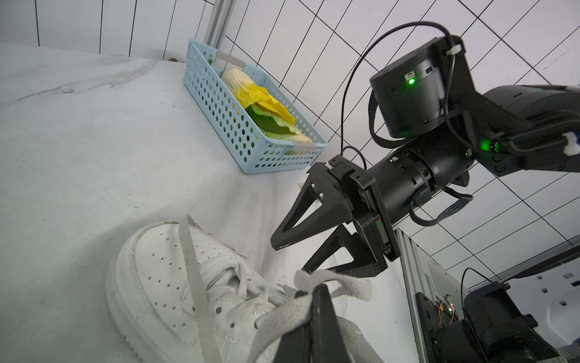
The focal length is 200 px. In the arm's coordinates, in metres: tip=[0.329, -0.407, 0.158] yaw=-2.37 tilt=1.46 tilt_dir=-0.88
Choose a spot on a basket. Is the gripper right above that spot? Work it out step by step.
Basket: at (219, 112)
Where the gripper would land: (242, 348)
Gap right in the image ~ -0.113 m
Gap up in the image ~ 0.315 m
Image right, in the arm's axes = (cos(yaw), sin(yaw)) = (cos(-2.37), sin(-2.37)) = (-0.717, -0.697)
Image up, in the arm's axes = (-sin(yaw), cos(yaw)) = (0.697, -0.717)
Move = gap right * image right + gap up * image up = -0.113 * (-0.717, -0.697) + 0.315 * (0.697, -0.717) = (0.301, -0.147) m
Target = tip + move = (0.329, -0.407) + (0.301, -0.147) = (0.630, -0.554) m
Length of the move = sqrt(0.301**2 + (-0.147)**2) = 0.335 m
Lined up (within 0.02 m)? 0.335 >= 0.02, so no
